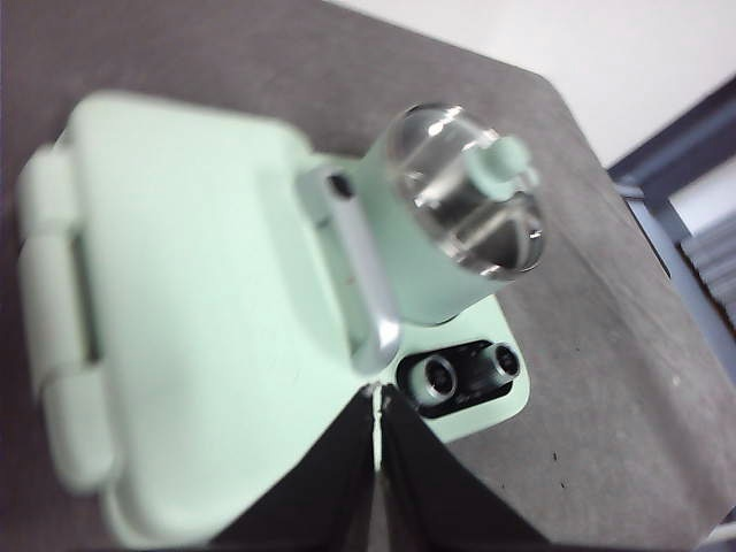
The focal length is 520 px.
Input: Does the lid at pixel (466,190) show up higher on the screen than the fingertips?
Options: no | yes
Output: yes
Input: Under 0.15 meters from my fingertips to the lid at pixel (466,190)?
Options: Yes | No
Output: No
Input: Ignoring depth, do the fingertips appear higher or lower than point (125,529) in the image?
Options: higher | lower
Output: higher
